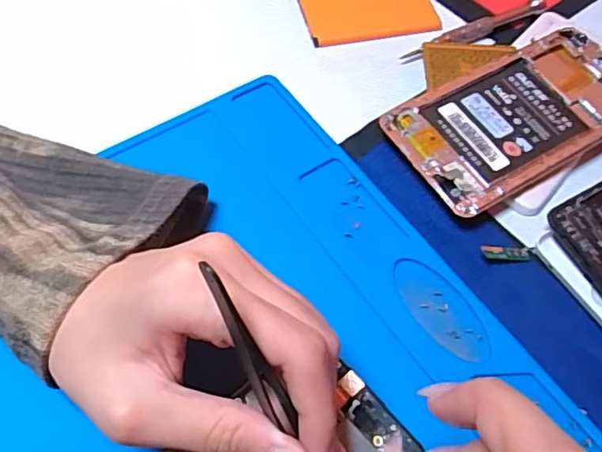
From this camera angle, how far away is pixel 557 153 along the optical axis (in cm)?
28.7

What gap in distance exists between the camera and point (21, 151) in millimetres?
285

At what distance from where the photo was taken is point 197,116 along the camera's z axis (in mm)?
312

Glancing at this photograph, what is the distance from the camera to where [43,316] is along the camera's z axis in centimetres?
19.6

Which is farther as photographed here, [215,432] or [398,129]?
[398,129]

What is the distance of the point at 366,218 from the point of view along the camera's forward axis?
0.28m

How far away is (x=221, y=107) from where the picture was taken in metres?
0.31

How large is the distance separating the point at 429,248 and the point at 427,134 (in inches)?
2.35

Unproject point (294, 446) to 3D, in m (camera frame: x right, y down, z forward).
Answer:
(-0.002, 0.066, 0.174)

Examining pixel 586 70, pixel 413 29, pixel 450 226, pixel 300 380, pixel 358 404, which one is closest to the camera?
pixel 300 380

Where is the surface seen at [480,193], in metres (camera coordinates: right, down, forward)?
(0.086, -0.015, 0.275)

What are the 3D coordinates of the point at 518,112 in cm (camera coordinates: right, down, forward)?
(11.4, -5.9, 30.0)

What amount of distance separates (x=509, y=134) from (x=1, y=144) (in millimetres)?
255

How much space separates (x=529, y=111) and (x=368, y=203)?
100 mm

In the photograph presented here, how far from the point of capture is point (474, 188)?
0.907 ft

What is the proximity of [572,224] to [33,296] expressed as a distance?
23.1 cm

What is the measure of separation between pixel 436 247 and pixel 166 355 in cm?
14.6

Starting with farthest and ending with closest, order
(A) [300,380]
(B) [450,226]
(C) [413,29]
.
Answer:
(C) [413,29]
(B) [450,226]
(A) [300,380]

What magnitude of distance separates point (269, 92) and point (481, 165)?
0.12 meters

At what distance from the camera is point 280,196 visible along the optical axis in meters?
0.29

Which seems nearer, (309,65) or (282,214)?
(282,214)

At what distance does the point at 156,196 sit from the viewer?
249 mm

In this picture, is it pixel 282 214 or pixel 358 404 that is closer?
pixel 358 404
